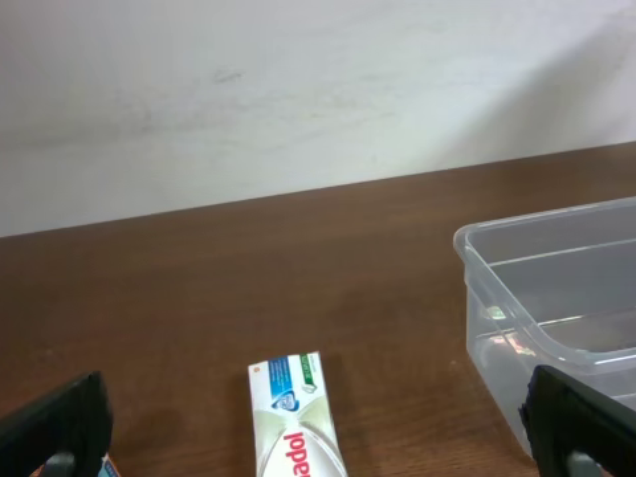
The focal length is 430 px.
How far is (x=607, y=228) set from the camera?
0.299m

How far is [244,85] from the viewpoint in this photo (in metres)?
0.542

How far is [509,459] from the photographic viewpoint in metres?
0.250

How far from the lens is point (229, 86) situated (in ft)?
1.774

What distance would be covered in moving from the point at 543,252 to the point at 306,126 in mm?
363

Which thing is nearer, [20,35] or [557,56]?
[20,35]

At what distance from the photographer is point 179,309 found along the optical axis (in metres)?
0.412

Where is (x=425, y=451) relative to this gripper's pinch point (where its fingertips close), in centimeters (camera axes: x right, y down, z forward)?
(6.6, 9.6, 16.6)

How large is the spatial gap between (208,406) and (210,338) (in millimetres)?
72

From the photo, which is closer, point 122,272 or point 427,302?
point 427,302

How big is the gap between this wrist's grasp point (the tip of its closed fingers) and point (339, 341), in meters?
0.261

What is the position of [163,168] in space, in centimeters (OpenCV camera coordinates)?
(-20.7, -9.3, 57.9)

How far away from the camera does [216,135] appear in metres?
0.568

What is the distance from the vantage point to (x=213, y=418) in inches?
11.80

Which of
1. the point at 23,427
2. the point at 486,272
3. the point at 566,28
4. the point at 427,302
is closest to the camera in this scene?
the point at 23,427

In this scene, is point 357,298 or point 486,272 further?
point 357,298

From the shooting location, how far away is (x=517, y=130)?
61.6cm

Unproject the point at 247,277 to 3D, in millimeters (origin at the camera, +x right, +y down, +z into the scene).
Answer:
(-73, 41, 447)

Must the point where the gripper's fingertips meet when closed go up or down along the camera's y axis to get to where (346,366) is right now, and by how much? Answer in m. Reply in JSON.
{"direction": "down", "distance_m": 0.063}

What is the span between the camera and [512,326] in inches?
8.69

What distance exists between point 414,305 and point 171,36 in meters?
0.412

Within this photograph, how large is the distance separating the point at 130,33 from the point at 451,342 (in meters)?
0.481

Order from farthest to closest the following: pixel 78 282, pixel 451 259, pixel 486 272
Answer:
pixel 78 282
pixel 451 259
pixel 486 272

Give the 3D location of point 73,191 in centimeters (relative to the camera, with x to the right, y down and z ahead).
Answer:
(-32.9, -6.3, 57.9)

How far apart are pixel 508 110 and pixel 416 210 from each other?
0.705ft

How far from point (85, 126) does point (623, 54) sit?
0.723 m

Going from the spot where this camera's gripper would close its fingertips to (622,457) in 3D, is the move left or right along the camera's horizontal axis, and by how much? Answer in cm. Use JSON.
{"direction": "right", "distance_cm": 4.7}
